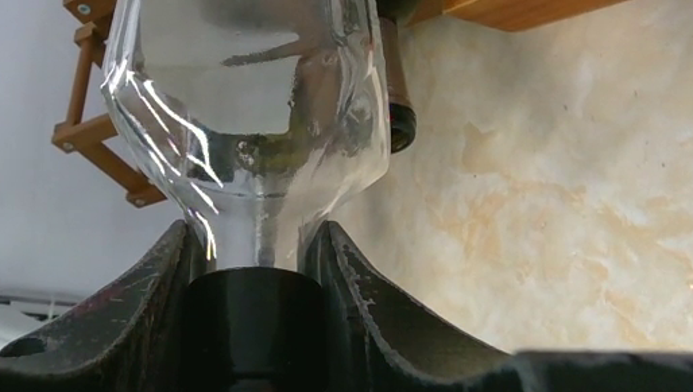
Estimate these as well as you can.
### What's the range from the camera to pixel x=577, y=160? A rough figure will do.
The depth is 28cm.

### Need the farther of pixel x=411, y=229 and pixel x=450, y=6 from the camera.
Pixel x=411, y=229 is further.

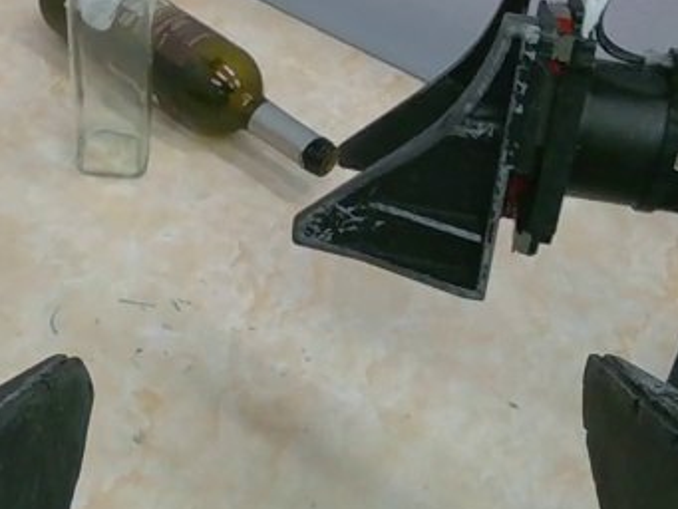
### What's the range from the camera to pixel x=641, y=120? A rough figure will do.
The depth is 32cm.

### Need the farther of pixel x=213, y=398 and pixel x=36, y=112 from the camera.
Pixel x=36, y=112 is further.

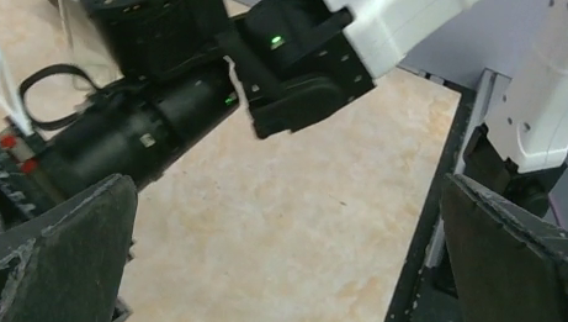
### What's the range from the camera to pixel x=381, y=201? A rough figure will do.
The depth is 63cm.

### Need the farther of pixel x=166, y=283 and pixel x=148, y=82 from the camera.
Pixel x=166, y=283 is further.

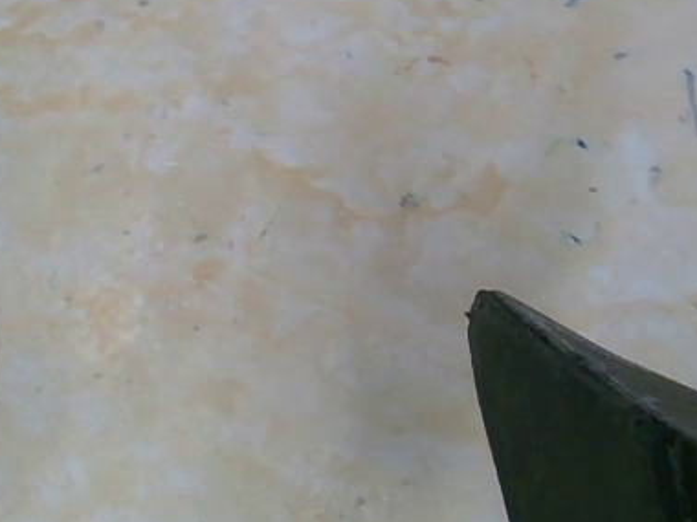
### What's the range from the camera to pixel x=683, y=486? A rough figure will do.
The depth is 8cm.

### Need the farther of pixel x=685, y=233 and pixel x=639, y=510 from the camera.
Pixel x=685, y=233 is further.

